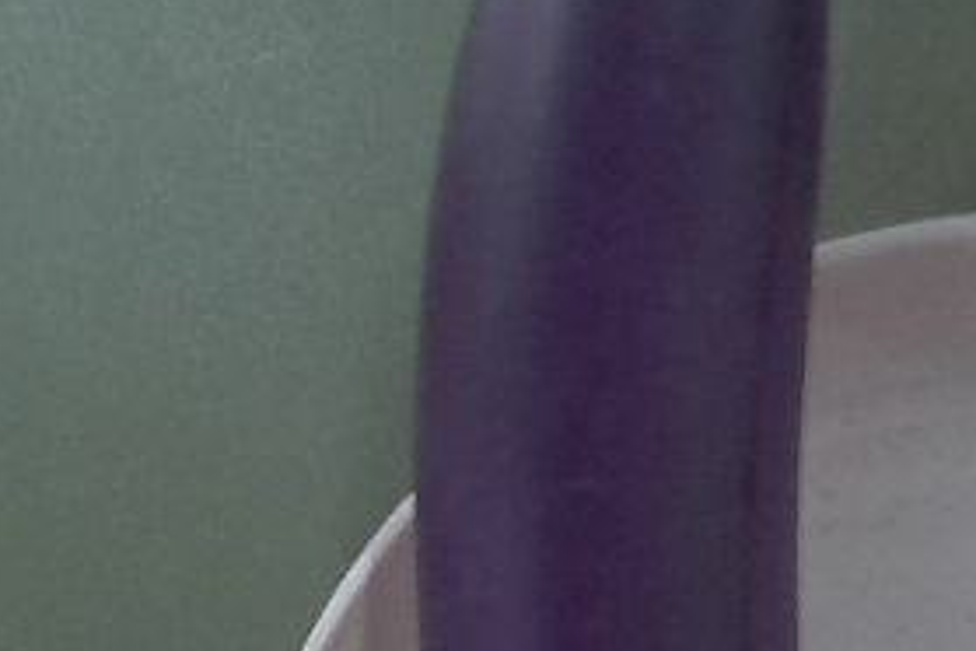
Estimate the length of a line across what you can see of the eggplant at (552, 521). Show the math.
Real size ≈ 3.9 cm
Edge pixels: (417, 523), (795, 519)
Size in pixels = sqrt((795 - 417)^2 + (523 - 519)^2) = 378 px
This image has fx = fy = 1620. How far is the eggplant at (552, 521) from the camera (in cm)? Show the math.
Depth = focal length * real size / size in pixels = 1620 * 3.9 / 378 = 16.7 cm
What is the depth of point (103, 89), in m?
0.279
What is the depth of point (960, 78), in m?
0.209
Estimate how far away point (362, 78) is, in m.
0.254
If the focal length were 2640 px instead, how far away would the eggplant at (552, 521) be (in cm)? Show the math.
Depth = focal length * real size / size in pixels = 2640 * 3.9 / 378 = 27.2 cm
